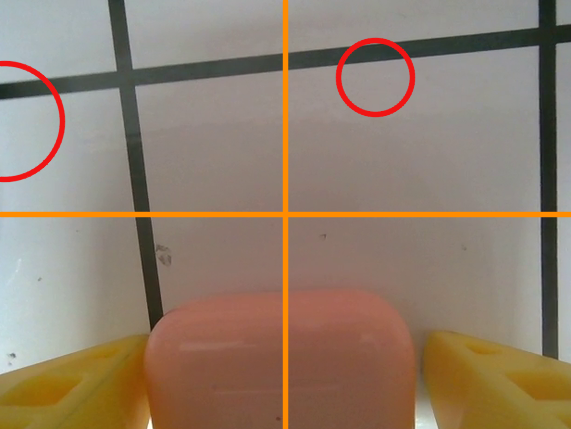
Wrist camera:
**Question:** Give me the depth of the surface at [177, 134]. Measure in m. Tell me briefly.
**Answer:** Looks like 0.089 m.

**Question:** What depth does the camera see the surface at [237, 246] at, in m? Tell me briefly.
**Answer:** The depth is 0.092 m.

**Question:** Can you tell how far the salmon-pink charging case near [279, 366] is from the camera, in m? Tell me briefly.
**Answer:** Around 0.072 m.

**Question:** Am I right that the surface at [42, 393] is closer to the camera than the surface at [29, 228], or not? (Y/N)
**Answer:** Y

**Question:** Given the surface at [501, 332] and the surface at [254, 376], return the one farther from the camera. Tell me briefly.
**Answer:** The surface at [501, 332] is the farther one.

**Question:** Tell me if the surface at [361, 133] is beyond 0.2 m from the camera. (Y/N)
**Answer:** N

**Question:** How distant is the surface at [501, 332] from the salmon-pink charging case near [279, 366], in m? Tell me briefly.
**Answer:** Somewhere around 0.059 m.

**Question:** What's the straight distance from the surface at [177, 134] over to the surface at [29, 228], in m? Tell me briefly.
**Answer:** Around 0.046 m.

